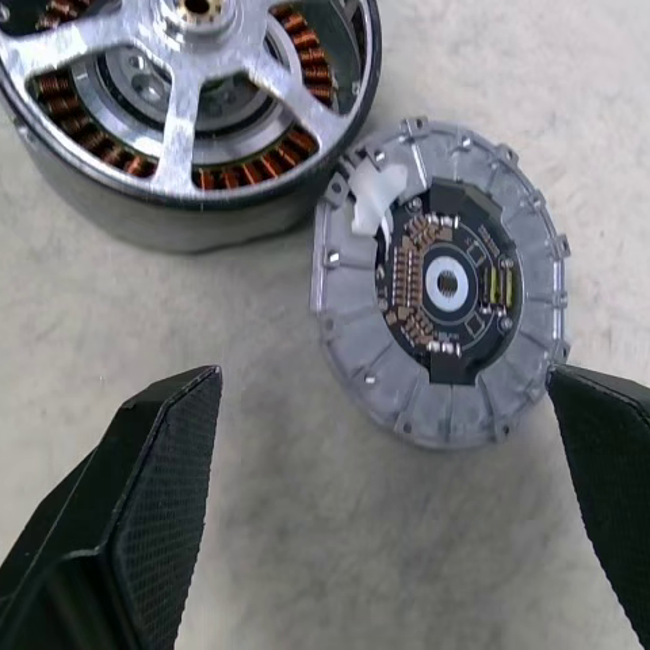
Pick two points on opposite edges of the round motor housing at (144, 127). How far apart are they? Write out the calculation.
True size ≈ 7.5 cm
Edge pixels: (16, 127), (360, 127)
Size in pixels = 360 - 16 = 344 px
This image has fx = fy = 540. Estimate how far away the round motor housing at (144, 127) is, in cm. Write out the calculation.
Distance from the camera = focal length * true size / size in pixels = 540 * 7.5 / 344 = 11.8 cm
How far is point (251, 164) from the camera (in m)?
0.13
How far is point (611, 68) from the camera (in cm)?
21.1
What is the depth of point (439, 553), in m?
0.14
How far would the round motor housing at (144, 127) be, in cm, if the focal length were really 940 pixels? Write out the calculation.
Distance from the camera = focal length * true size / size in pixels = 940 * 7.5 / 344 = 20.5 cm
